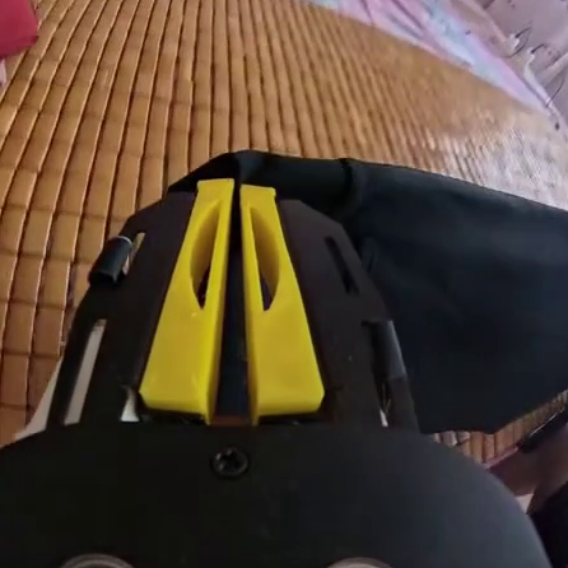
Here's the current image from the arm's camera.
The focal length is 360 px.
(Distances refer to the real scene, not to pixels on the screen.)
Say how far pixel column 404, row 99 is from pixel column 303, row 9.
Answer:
Close to 31.9 cm.
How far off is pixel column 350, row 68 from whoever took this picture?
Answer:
Roughly 63.9 cm.
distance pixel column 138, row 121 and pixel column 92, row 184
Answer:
11.0 cm
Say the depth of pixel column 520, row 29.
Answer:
The camera is 169.8 cm from pixel column 520, row 29.
